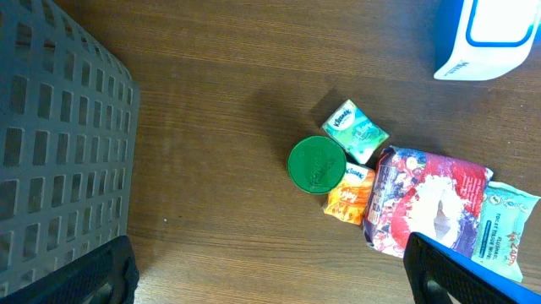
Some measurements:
Looking down the gripper's axis, the fingertips are behind the grey basket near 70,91 by 17.5 cm.
Comparing the teal packet near 348,127 with the green lid, the fingertips are nearer to the green lid.
The horizontal and vertical correction to target the grey basket is 18.3 cm left and 1.3 cm up.
